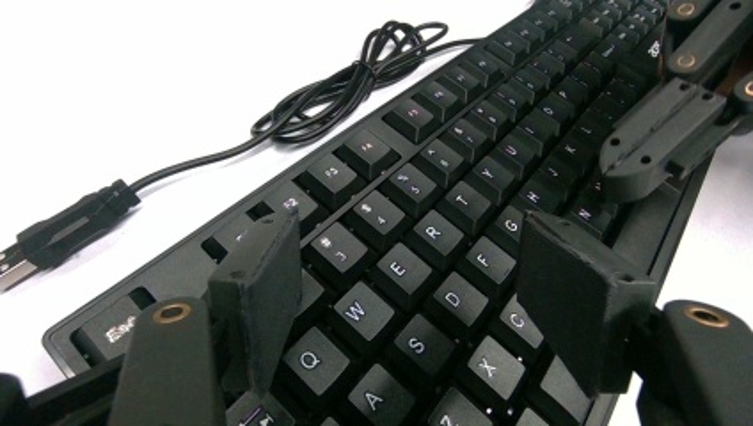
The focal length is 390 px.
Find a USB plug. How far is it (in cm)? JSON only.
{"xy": [59, 235], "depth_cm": 12.0}
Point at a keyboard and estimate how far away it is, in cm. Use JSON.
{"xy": [416, 350], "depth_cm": 10.8}
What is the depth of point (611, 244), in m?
0.150
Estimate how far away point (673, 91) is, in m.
0.129
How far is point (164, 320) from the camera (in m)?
0.060
